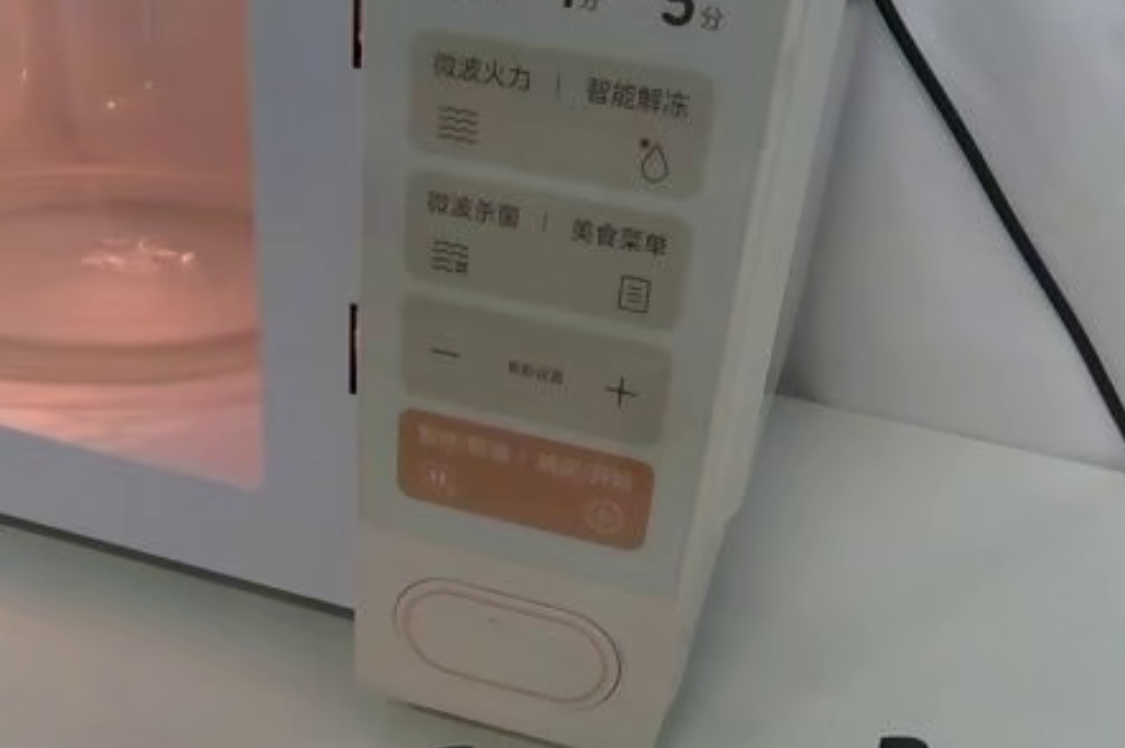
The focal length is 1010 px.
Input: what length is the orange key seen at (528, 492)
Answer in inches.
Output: 2.3 inches
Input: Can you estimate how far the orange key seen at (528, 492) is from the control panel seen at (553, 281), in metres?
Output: 0.050 metres
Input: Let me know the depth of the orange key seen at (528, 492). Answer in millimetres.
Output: 224 millimetres
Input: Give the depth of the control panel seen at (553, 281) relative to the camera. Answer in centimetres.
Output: 20.1 centimetres
